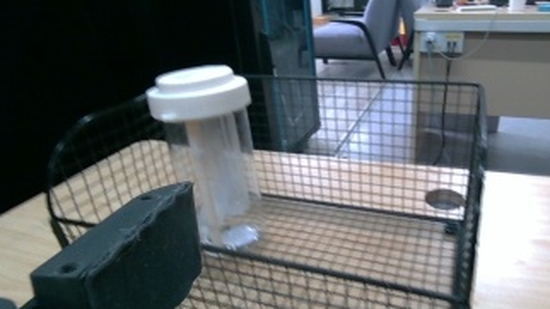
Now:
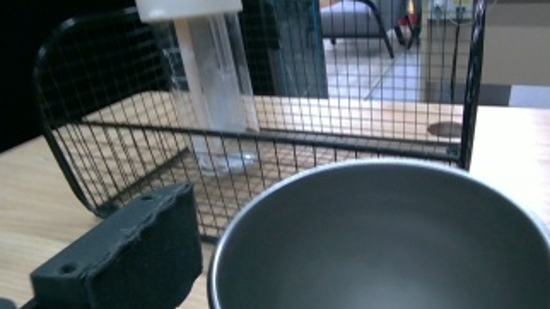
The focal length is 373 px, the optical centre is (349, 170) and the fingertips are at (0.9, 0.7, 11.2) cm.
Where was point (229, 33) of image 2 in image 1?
[238, 125]
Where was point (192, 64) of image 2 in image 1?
[200, 159]
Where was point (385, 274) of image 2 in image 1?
out of view
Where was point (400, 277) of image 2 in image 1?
out of view
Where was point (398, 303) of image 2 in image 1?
out of view
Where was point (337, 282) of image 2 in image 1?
out of view
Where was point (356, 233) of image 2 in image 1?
out of view
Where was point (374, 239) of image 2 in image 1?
out of view
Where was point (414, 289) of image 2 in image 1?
out of view
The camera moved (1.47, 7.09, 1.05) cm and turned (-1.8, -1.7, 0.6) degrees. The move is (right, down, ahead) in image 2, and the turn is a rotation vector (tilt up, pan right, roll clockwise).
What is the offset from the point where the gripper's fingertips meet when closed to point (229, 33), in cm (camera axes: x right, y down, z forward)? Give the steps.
In image 1: (238, 125)
Lens distortion: small
Corrected for the turn = (238, 125) rotated by (1.8, 1.7, -0.6) degrees = (249, 115)
Shift in y = 115 - 33 = 82 px
Pixels from centre = 115 - 170 = -55 px
Depth = (focal length * move down - pixels from centre * move ahead) / shift = (373 * 7.09 - (-55) * 1.05) / 82 = (2644.57 - (-57.75)) / 82 = 2702.32 / 82 = 33.0 cm
Right of the camera = (x - centre x) * depth / focal length = (229 - 349) * 33.0 / 373 = -10.6 cm
Down from the camera = (y - centre y) * depth / focal length = (33 - 170) * 33.0 / 373 = -12.1 cm
From the fingertips = (right, down, depth) - fingertips = (-10.6, -12.1, 33.0) - (0.9, 0.7, 11.2) = (-11.5, -12.8, 21.8) cm
If I closed now, would that point be between the fingertips? no
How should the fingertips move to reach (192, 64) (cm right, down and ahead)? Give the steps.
In image 1: (200, 159)
Lens distortion: small
Corrected for the turn = (200, 159) rotated by (1.8, 1.7, -0.6) degrees = (212, 149)
Shift in y = 149 - 64 = 85 px
Pixels from centre = 149 - 170 = -21 px
Depth = (focal length * move down - pixels from centre * move ahead) / shift = (373 * 7.09 - (-21) * 1.05) / 85 = (2644.57 - (-22.05)) / 85 = 2666.62 / 85 = 31.4 cm
Right of the camera: about -13.3 cm
Down from the camera: about -9.0 cm
From the fingertips = (right, down, depth) - fingertips = (-13.3, -9.0, 31.4) - (0.9, 0.7, 11.2) = (-14.2, -9.7, 20.2) cm
If I closed now, would that point be between the fingertips? no
